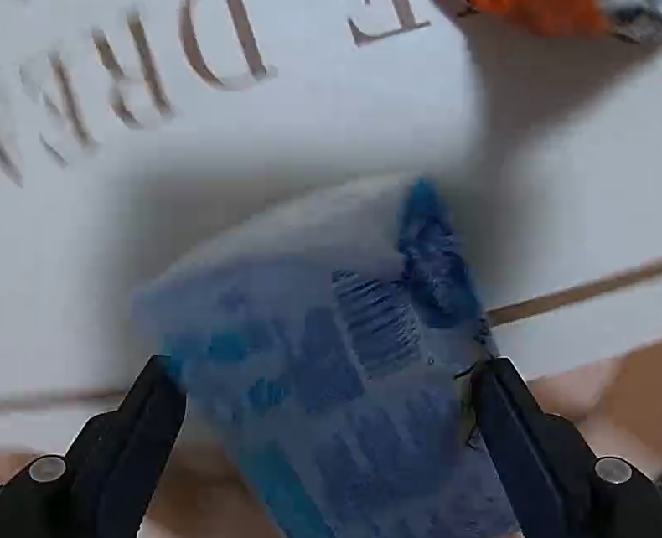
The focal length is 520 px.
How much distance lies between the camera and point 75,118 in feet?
0.448

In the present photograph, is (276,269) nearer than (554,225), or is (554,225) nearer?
(276,269)

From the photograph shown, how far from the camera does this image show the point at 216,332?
103 mm

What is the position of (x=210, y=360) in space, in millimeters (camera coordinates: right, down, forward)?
(-25, 19, 103)

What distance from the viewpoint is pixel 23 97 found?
13.6 centimetres

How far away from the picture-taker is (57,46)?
0.423ft

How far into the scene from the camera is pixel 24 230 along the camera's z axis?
15.2 cm

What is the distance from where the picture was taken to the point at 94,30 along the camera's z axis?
0.414 ft

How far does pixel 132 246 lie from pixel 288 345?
0.070m

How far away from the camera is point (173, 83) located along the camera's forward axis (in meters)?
0.129

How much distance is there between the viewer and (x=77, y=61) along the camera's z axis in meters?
0.130

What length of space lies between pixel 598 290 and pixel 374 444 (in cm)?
7.6

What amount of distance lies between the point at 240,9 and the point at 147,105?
37 millimetres

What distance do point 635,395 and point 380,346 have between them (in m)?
0.098

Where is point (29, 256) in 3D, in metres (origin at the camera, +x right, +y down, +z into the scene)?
(-0.102, -0.003, 0.155)

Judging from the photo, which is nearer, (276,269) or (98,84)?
(276,269)

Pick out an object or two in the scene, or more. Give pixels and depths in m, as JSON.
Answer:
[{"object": "blue printed soft packet", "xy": [333, 400], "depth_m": 0.106}]
